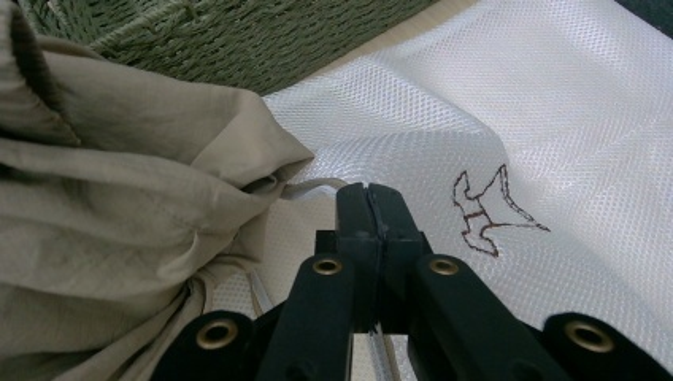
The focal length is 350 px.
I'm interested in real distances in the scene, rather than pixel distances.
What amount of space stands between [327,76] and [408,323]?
25.3 centimetres

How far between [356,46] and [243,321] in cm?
30.2

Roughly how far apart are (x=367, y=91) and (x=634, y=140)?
0.678 feet

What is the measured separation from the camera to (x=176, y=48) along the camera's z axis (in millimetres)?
218

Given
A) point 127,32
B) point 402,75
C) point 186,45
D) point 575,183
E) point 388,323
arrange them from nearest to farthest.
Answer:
1. point 388,323
2. point 127,32
3. point 186,45
4. point 575,183
5. point 402,75

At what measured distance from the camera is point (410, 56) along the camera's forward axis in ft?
1.004

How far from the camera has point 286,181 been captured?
0.182 m

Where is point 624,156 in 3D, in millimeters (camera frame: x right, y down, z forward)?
(215, -25, 256)

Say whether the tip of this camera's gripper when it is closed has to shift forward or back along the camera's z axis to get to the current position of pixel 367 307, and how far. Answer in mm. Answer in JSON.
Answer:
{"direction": "back", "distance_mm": 31}

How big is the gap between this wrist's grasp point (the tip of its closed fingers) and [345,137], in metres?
0.172

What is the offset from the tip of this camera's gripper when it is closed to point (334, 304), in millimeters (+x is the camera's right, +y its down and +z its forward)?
(-9, 14, -51)

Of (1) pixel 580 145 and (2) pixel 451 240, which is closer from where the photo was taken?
(2) pixel 451 240

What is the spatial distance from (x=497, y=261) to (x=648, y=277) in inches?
3.96

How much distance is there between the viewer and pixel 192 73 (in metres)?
0.241

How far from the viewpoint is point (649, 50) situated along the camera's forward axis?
283 mm

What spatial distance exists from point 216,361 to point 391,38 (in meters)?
0.323

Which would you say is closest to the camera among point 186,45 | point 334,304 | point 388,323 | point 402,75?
point 334,304

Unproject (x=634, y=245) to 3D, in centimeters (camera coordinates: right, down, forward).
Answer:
(20.1, 3.7, 23.1)

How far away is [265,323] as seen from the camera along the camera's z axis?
0.065 meters

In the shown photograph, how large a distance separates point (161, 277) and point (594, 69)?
0.354 metres

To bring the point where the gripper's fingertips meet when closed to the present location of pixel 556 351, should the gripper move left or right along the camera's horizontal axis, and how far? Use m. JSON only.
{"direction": "right", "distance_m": 0.026}

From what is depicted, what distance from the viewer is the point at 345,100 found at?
0.289 metres

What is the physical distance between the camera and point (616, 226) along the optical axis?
9.30 inches

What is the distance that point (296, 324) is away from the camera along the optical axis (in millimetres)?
56

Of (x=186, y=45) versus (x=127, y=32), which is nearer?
(x=127, y=32)

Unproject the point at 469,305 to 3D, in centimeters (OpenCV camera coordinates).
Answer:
(2.3, 2.0, 6.0)

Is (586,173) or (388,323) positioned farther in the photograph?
(586,173)
